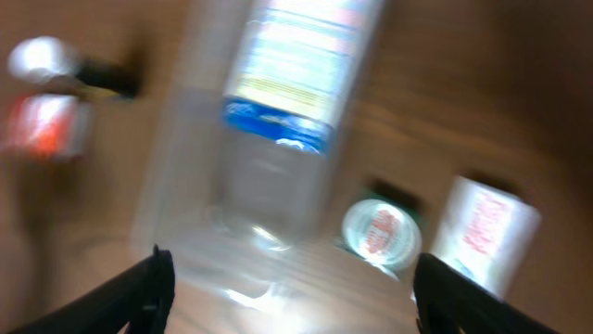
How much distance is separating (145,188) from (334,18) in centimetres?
28.6

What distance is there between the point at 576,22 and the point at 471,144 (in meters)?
0.145

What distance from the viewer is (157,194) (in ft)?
1.170

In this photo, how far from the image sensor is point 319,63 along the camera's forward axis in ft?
0.945

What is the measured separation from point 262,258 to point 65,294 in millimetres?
266

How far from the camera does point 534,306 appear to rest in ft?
0.892

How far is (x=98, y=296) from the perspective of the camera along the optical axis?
0.227ft

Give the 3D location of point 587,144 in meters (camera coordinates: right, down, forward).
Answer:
(0.267, -0.019, 0.271)

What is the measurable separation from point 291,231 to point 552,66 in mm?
298

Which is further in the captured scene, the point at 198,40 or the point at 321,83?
the point at 198,40

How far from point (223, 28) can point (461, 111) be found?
276mm

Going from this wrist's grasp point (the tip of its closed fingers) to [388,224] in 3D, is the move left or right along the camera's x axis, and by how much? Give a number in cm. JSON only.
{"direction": "right", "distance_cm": 8.8}

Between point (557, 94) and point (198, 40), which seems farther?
point (198, 40)

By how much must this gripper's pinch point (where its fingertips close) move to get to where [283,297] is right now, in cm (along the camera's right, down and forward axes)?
(-1.0, 10.5, 22.4)

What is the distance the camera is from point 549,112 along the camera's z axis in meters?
0.278

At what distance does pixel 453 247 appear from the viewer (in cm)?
26.5

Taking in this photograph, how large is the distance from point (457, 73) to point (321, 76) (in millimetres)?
137

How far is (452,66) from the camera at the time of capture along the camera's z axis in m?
0.298

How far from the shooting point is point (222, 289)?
0.333 metres

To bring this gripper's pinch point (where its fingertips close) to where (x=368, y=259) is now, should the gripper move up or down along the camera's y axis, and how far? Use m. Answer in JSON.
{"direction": "down", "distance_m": 0.053}

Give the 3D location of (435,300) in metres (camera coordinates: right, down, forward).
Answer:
(0.038, 0.036, 0.080)

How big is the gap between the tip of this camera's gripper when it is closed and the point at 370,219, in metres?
0.203

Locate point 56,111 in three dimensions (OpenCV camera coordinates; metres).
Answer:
(-0.277, -0.063, 0.349)

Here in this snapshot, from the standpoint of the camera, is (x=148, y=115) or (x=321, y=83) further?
(x=148, y=115)

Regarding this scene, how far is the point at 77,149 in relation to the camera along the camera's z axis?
0.370 metres
